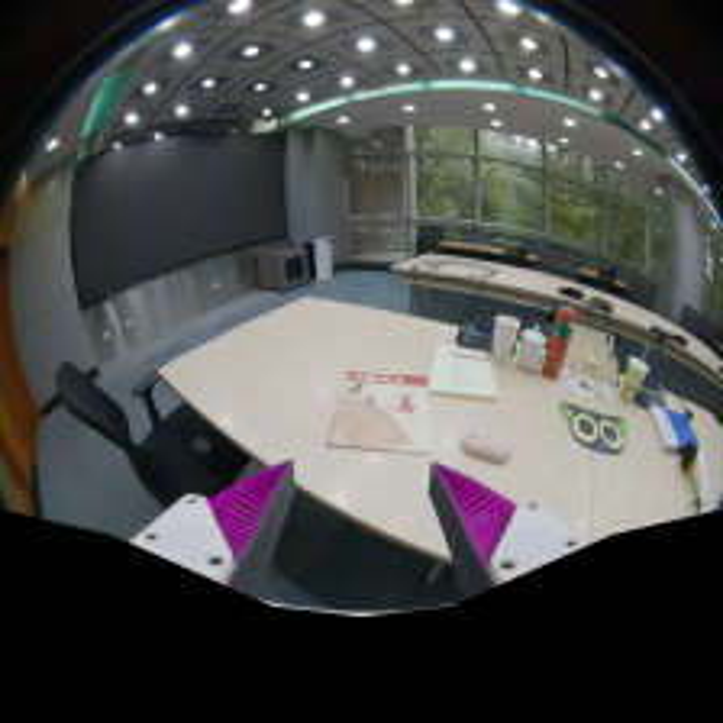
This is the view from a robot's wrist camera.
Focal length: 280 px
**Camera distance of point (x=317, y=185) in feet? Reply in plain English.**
Roughly 14.0 feet.

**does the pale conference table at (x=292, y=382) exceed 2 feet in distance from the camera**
Yes

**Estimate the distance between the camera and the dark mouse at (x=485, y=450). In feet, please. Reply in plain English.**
1.6 feet or so.

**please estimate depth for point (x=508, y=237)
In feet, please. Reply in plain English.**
Point (x=508, y=237) sits about 13.9 feet away.

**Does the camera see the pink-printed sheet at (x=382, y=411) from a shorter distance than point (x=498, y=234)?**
Yes

